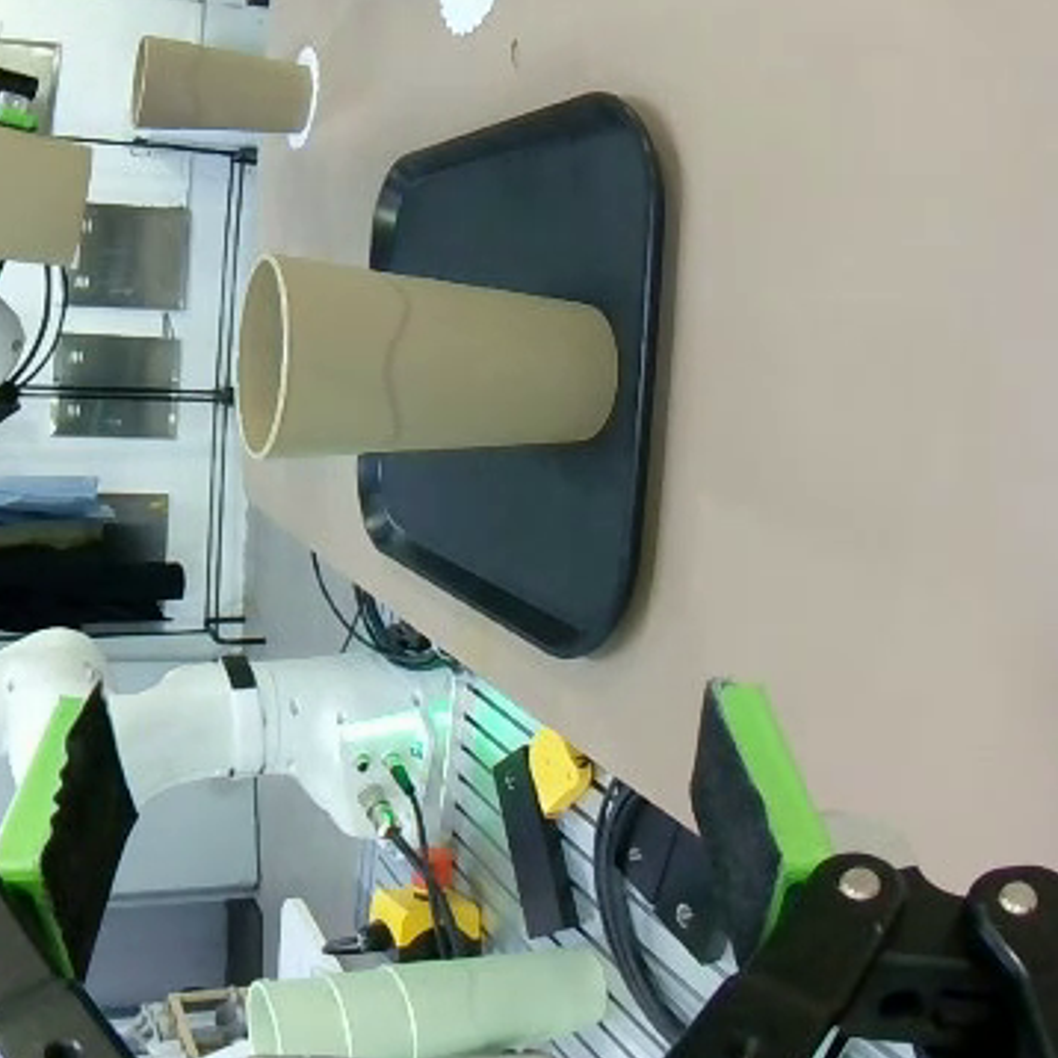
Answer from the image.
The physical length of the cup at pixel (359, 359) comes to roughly 17.0 centimetres.
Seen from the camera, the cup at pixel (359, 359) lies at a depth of 42.1 centimetres.
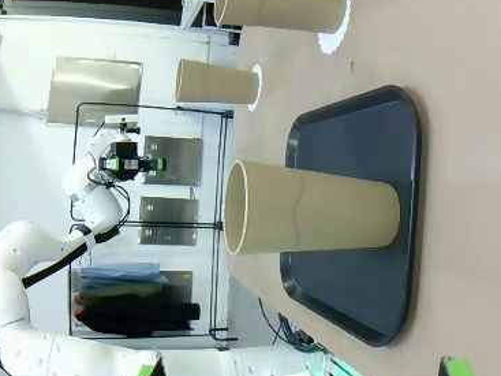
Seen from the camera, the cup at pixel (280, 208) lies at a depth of 42.1 centimetres.
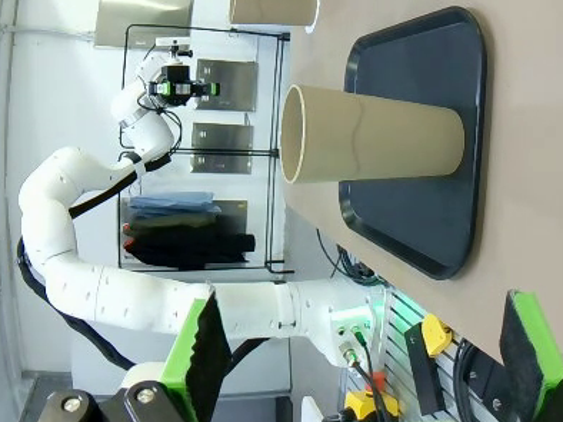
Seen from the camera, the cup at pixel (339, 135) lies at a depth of 42.2 centimetres.
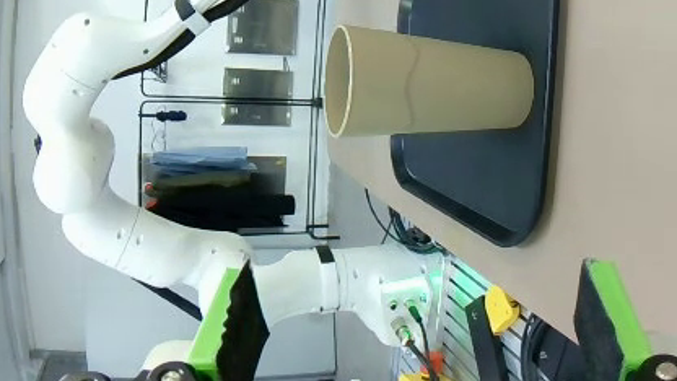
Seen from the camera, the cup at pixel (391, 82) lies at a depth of 42.1 centimetres.
